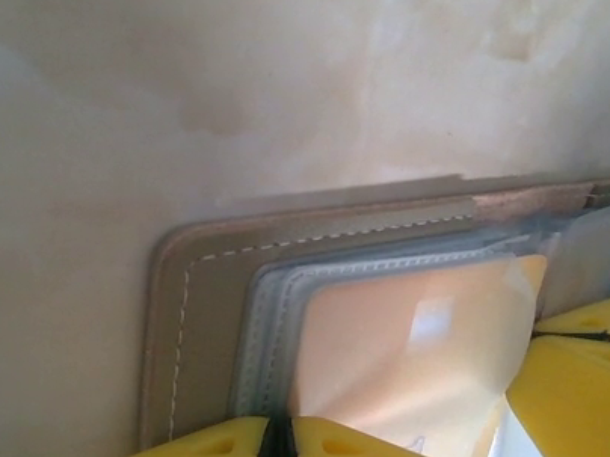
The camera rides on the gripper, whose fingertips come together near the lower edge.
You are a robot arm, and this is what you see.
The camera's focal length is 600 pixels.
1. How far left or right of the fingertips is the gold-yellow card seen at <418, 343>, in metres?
right: 0.024 metres
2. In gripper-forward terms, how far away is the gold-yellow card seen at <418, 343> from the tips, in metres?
0.013 metres
